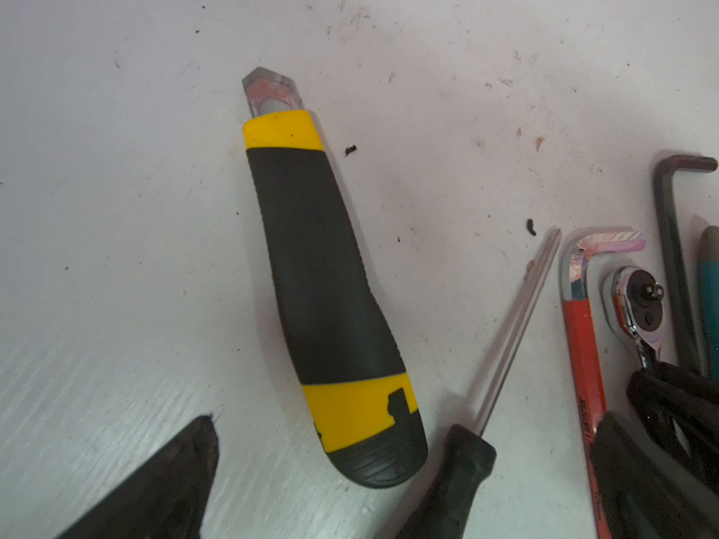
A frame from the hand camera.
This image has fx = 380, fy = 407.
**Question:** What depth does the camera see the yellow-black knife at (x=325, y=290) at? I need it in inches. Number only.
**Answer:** 5.6

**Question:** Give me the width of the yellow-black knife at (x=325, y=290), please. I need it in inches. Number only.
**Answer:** 1.4

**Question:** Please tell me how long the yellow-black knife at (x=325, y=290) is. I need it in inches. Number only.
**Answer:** 6.3

